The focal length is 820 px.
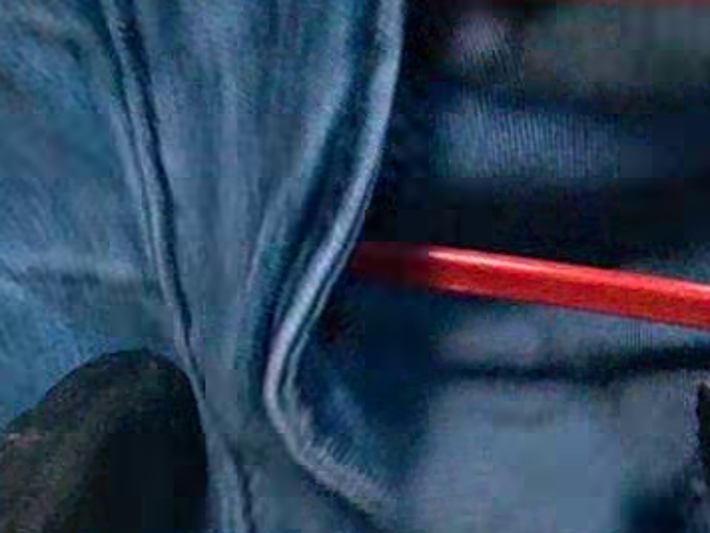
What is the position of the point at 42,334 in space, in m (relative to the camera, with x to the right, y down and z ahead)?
(-0.038, 0.009, 0.100)

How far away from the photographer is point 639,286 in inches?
4.07

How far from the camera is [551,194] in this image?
105mm

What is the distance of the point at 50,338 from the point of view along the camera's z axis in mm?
99

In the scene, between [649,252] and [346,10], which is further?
[649,252]

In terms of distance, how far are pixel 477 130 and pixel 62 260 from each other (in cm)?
5.3

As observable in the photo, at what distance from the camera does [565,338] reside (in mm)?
108

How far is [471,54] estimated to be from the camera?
0.325 feet

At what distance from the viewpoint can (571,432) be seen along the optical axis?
0.358ft

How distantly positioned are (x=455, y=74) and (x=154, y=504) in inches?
2.40

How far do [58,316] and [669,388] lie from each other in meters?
0.081

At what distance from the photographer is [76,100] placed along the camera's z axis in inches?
3.50

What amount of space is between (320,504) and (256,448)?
11 mm

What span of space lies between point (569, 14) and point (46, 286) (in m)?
0.071

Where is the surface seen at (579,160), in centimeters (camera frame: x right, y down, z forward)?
(2.9, -1.3, 10.3)

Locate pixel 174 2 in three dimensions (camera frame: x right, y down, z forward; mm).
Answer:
(-18, -26, 82)

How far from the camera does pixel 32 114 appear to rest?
91 millimetres

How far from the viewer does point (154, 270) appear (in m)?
0.093
